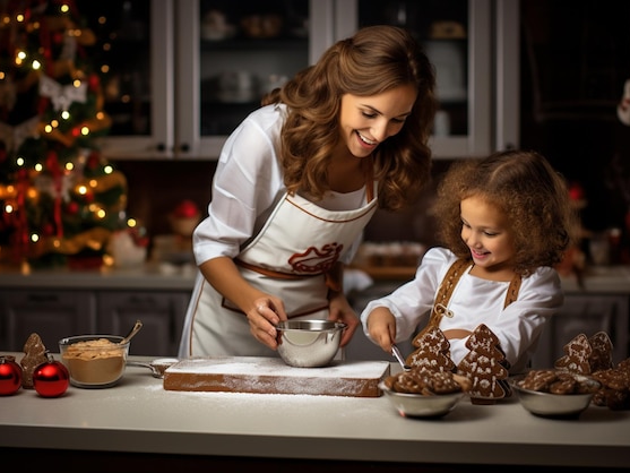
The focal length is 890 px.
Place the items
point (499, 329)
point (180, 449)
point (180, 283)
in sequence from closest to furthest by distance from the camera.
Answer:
point (180, 449) < point (499, 329) < point (180, 283)

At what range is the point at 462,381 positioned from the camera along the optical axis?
142 centimetres

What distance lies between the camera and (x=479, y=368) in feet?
4.78

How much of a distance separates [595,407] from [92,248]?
2.46 metres

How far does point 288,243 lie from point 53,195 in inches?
65.8

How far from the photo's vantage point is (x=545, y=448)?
47.6 inches

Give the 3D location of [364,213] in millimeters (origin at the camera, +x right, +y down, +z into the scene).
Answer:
(112, -52, 2009)

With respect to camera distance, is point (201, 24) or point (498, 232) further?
point (201, 24)

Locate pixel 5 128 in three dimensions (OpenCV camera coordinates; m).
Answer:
(-1.19, -0.42, 3.44)

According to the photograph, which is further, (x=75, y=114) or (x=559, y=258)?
(x=75, y=114)

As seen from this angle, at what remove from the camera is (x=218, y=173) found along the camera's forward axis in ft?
6.39

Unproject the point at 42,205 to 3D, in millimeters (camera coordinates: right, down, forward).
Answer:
(-1034, -118, 3388)

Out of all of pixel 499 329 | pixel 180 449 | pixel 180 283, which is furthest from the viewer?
pixel 180 283

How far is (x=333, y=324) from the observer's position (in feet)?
5.34

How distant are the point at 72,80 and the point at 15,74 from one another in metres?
0.23

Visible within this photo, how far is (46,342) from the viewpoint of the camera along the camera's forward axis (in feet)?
10.6

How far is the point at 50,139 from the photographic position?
3419 millimetres

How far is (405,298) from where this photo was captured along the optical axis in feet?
6.05

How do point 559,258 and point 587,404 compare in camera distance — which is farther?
point 559,258

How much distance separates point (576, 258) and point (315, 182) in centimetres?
164

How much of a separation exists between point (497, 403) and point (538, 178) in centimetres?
48

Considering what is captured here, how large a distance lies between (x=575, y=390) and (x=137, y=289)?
7.27ft

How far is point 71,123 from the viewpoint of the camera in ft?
11.2
